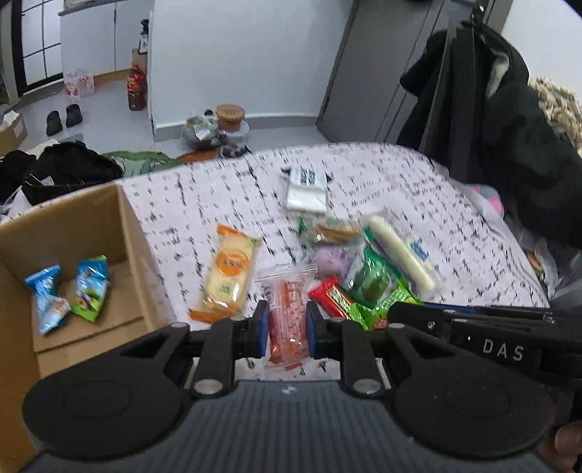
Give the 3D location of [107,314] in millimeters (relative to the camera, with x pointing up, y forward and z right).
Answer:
(-67, 206, -169)

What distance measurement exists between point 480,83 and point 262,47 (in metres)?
1.041

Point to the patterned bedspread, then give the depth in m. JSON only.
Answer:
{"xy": [400, 189], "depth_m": 0.379}

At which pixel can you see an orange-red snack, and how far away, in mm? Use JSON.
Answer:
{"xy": [288, 320], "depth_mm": 134}

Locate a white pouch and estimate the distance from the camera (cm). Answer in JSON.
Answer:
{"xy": [307, 189], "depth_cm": 33.5}

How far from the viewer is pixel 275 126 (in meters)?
1.412

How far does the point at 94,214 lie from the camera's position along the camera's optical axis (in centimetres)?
18.8

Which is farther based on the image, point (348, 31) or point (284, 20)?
point (348, 31)

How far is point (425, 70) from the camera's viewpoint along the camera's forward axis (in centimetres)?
54.4

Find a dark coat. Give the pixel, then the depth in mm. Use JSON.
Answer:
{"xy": [490, 120], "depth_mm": 375}

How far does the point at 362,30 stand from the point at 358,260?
131.9 cm

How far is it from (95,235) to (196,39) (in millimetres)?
1138

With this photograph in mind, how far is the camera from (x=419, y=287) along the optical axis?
284 mm

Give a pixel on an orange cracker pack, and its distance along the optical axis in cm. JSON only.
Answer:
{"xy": [228, 273], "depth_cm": 24.9}

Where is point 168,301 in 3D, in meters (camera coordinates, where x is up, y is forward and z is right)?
(-0.055, 0.234, -0.112)

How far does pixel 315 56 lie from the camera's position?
1164mm

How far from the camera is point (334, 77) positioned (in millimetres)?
1278

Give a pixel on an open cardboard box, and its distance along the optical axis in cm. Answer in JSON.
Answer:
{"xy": [127, 233], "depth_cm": 16.1}

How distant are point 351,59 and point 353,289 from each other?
1.336 meters

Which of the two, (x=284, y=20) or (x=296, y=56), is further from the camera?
(x=296, y=56)

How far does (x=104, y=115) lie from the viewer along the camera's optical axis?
4.089 ft

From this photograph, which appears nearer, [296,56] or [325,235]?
[325,235]

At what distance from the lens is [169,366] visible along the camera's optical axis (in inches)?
2.68
